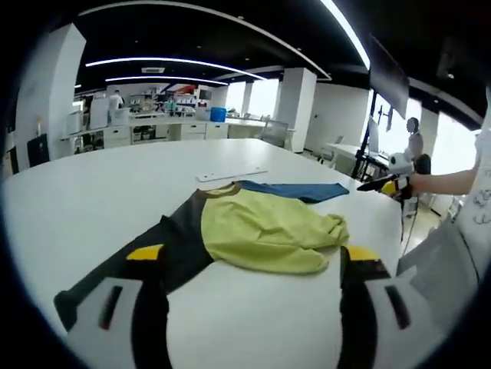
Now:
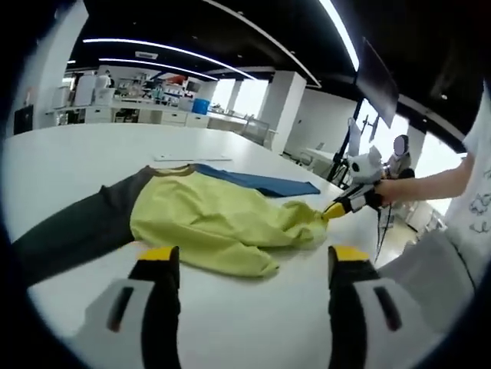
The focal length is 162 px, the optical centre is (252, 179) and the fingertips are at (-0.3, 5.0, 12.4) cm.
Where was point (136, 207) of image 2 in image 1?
[204, 231]
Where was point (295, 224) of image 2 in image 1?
[336, 227]
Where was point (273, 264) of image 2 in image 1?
[325, 260]
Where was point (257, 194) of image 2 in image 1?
[300, 203]
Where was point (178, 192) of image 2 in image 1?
[236, 212]
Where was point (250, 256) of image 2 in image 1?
[309, 257]
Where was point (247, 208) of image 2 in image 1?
[298, 218]
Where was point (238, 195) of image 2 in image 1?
[285, 207]
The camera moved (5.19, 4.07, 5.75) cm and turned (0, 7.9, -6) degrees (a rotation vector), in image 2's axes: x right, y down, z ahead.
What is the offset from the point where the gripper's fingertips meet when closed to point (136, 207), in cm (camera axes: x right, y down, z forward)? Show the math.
In image 1: (204, 231)
Lens distortion: too large to triangulate
Depth by eye ≈ 21.4 cm
Right of the camera ≈ -19.0 cm
Down from the camera ≈ 4.6 cm
From the fingertips = (right, down, depth) − fingertips = (-19.0, 4.6, 21.4) − (-0.3, 5.0, 12.4) = (-18.7, -0.4, 9.0) cm
If I closed now, would that point be between the fingertips? no
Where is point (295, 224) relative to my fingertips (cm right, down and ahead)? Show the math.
In image 1: (336, 227)
Lens distortion: too large to triangulate
Depth by eye ≈ 28.5 cm
Right of the camera ≈ 8.1 cm
Down from the camera ≈ 8.4 cm
From the fingertips = (right, down, depth) − fingertips = (8.1, 8.4, 28.5) − (-0.3, 5.0, 12.4) = (8.4, 3.4, 16.1) cm
If I closed now, would that point be between the fingertips? no
